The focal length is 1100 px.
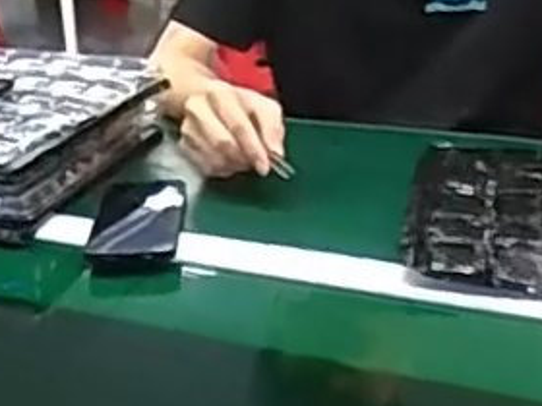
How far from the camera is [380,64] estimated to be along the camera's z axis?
1.337 meters

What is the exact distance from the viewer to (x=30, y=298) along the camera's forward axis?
0.991 meters

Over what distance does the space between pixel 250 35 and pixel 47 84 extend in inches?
12.67

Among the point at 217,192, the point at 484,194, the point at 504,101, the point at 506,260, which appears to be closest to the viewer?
the point at 506,260

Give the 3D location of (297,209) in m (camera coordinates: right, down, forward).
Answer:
(0.025, 0.007, 1.135)

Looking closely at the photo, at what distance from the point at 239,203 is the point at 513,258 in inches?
12.80

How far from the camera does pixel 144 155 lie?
3.860ft

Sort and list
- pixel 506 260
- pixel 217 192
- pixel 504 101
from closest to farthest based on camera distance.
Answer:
pixel 506 260 → pixel 217 192 → pixel 504 101

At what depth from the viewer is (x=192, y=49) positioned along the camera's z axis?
1.312 meters

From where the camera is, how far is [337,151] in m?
1.138

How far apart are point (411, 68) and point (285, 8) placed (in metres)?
0.164

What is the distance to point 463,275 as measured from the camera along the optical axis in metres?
0.868

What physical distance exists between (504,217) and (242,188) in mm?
276

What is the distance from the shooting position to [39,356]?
6.999ft

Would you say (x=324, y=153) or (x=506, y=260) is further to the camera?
(x=324, y=153)

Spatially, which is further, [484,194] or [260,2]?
[260,2]

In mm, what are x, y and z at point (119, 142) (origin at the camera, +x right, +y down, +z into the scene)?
(-157, -63, 1126)

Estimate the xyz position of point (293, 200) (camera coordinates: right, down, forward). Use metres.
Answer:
(0.021, -0.003, 1.137)

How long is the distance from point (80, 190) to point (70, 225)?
8.9 centimetres

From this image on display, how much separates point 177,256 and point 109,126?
22.3 centimetres

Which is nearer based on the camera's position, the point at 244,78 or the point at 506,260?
the point at 506,260

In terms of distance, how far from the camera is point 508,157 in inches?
42.11

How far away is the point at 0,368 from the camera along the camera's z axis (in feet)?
7.053
